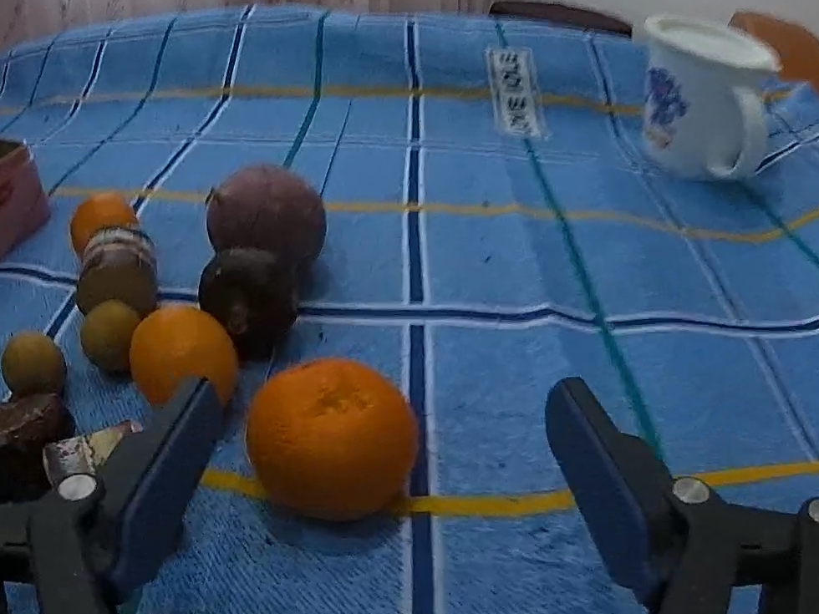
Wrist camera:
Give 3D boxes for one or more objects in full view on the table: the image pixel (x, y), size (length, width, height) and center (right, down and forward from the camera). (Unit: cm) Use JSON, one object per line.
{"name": "orange fruit", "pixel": [332, 439], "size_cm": [4.4, 3.6, 3.0], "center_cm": [-2.1, 3.9, 13.4]}

